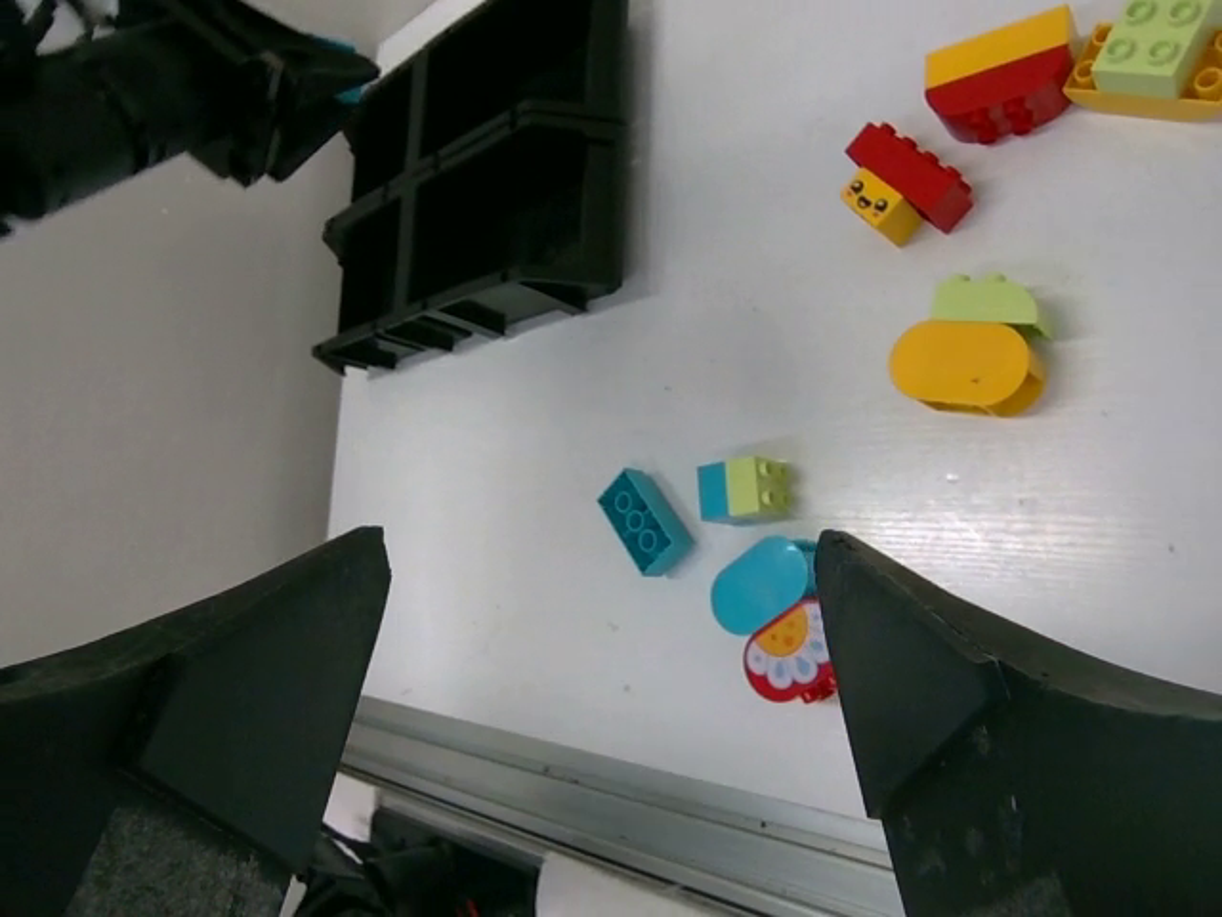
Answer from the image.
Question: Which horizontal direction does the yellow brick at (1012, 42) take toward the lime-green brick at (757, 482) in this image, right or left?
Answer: left

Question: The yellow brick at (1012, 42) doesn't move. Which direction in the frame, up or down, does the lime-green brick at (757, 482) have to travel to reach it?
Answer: up

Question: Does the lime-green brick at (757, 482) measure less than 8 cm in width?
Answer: yes

